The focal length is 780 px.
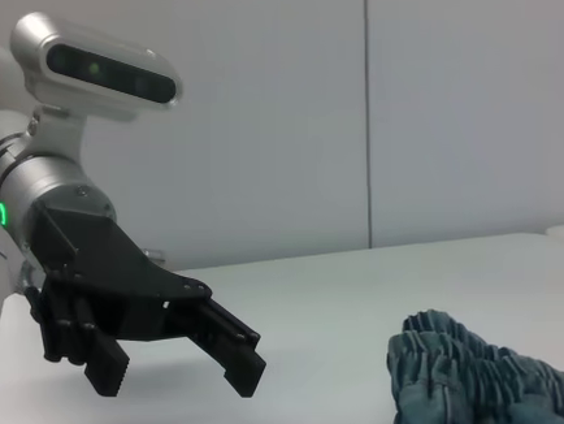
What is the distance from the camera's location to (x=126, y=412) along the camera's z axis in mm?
521

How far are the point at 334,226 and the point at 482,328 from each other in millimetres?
265

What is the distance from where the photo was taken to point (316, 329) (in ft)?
2.094

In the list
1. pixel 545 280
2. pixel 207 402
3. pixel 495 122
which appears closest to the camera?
pixel 207 402

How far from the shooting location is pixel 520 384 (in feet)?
1.404

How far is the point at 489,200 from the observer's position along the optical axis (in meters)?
0.882

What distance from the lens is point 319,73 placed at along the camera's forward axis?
797mm

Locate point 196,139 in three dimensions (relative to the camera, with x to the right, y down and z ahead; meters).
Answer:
(-0.085, -0.072, 0.790)

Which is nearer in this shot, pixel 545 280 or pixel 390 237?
pixel 545 280

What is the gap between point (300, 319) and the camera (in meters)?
0.664

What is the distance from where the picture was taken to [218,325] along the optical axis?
39.5cm

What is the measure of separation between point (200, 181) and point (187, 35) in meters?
0.144

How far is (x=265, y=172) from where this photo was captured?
81.6 centimetres

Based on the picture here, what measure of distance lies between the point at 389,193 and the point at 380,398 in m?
0.374

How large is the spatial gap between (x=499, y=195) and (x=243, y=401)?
1.547ft

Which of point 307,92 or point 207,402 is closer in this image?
point 207,402

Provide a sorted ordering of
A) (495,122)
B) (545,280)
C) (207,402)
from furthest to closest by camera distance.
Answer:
(495,122)
(545,280)
(207,402)

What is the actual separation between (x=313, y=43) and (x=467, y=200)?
24.7cm

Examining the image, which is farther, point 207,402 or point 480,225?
point 480,225

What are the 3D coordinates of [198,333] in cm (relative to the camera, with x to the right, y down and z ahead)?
(-4.3, 6.3, 40.2)

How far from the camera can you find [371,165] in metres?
0.839

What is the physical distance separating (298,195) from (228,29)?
0.605 ft

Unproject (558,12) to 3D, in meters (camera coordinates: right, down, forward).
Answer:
(0.284, -0.205, 0.838)
